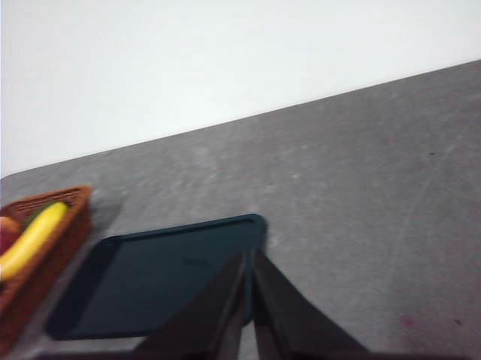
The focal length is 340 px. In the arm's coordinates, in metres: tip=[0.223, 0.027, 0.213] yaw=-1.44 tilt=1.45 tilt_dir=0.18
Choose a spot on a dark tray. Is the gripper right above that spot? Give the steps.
Dark tray: pixel (161, 274)
Going straight down, the gripper lands: below the image
Offset right in the image ≈ -0.173 m
Offset up in the image ≈ 0.219 m
Image right, in the arm's axes = (cos(yaw), sin(yaw)) = (cos(-1.44), sin(-1.44)) = (0.130, -0.991)
Image up, in the arm's axes = (-sin(yaw), cos(yaw)) = (0.991, 0.130)
Move = offset right × image right + offset up × image up = -0.173 × (0.130, -0.991) + 0.219 × (0.991, 0.130) = (0.195, 0.200) m
New position = tip + move = (0.223, 0.027) + (0.195, 0.200) = (0.418, 0.227) m
Distance to move = √(0.195² + 0.200²) = 0.279 m
Lined up (within 0.02 m)? 0.279 ≥ 0.02, so no
